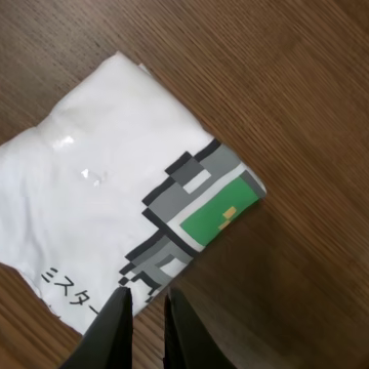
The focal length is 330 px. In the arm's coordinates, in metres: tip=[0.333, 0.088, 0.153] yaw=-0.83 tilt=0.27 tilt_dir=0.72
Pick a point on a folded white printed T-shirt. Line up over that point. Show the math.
Folded white printed T-shirt: pixel (90, 216)
Going straight down, the gripper lands at: (149, 201)
Error right in the image ~ -0.039 m
Error up in the image ~ -0.010 m
Image right, in the arm's axes = (cos(yaw), sin(yaw)) = (cos(-0.83), sin(-0.83)) = (0.675, -0.738)
Image up, in the arm's axes = (-sin(yaw), cos(yaw)) = (0.738, 0.675)
Move = error right * image right + error up * image up = -0.039 * (0.675, -0.738) + (-0.010) * (0.738, 0.675) = (-0.034, 0.022) m
Target = tip + move = (0.333, 0.088) + (-0.034, 0.022) = (0.299, 0.110) m
Length of the move = sqrt((-0.034)**2 + 0.022**2) = 0.040 m
Lined up before moving (within 0.02 m)? 0.040 >= 0.02, so no
